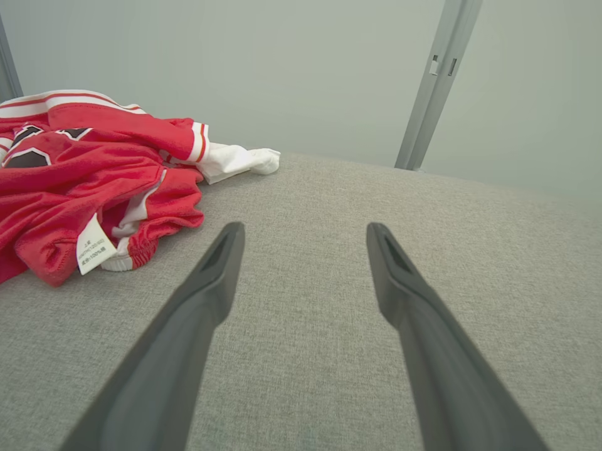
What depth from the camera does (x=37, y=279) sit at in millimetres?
201

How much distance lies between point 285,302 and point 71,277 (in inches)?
5.89

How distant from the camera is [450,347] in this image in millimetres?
67

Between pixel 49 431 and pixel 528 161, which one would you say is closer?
pixel 49 431

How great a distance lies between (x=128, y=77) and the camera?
2.078 feet

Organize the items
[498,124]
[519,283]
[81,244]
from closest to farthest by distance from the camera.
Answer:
[81,244] → [519,283] → [498,124]

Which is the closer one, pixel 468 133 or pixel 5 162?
pixel 5 162

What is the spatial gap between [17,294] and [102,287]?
0.175 feet

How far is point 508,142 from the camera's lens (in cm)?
69.2

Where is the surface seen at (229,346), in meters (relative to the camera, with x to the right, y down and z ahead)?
(-0.043, 0.073, 0.184)

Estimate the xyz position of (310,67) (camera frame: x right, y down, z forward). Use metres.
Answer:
(0.019, -0.330, 0.621)

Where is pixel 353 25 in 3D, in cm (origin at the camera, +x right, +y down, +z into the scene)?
(10.1, -38.7, 57.2)

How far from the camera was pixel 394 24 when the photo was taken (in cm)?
57.0

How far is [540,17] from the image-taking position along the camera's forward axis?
530 mm

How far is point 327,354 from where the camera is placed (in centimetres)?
18.9

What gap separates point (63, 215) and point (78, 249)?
0.028 m

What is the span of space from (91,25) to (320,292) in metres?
0.713

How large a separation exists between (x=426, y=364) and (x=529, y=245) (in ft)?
1.012

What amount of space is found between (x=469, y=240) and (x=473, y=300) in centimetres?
7.9

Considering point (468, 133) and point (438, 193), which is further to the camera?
point (468, 133)

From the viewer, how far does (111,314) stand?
190 millimetres

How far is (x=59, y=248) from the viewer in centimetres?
19.5

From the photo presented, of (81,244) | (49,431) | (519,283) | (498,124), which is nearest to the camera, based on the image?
(49,431)
